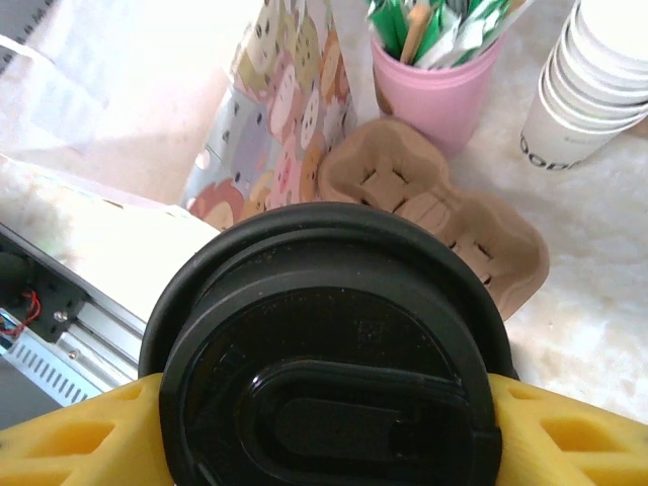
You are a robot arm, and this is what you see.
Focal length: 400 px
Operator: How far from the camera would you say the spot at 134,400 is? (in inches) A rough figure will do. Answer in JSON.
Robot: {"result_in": 3}
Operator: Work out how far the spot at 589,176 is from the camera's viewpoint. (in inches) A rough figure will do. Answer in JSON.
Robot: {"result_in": 16}
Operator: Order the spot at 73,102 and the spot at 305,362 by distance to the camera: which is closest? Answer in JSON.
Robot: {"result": "spot at 305,362"}
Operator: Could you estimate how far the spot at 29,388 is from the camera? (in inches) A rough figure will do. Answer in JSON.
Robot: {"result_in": 19}
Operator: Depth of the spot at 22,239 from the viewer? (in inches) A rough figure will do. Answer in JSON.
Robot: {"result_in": 20}
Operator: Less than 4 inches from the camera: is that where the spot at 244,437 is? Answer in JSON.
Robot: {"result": true}
